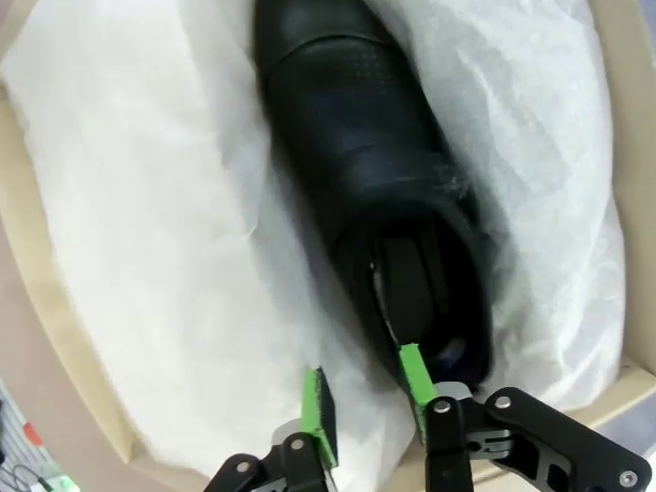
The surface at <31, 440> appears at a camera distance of 38.1 cm.
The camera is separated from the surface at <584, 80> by 15.6 cm.
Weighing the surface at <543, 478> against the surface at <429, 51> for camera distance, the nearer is the surface at <543, 478>.
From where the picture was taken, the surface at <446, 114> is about 18.6 cm away.
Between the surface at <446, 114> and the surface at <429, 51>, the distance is 3.4 cm.
